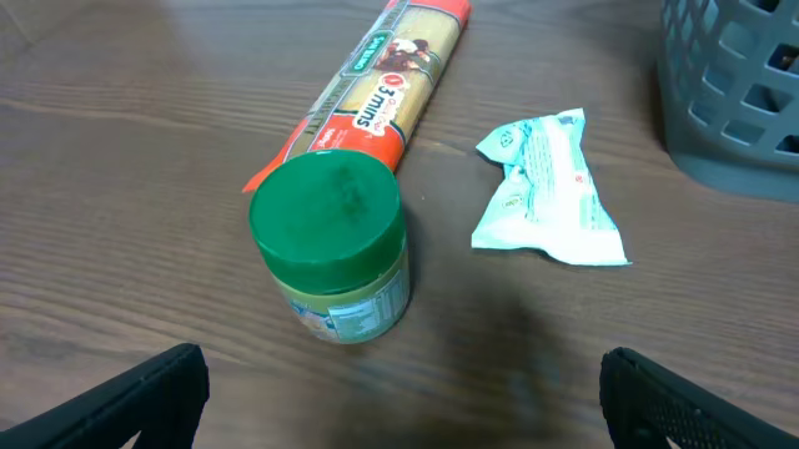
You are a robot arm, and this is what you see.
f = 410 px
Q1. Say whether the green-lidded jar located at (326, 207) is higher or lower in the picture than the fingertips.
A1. Higher.

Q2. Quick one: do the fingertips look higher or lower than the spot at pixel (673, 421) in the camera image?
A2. Higher.

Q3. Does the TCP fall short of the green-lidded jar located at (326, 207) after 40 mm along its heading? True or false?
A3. True.

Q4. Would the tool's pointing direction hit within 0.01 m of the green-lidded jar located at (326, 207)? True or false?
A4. False.

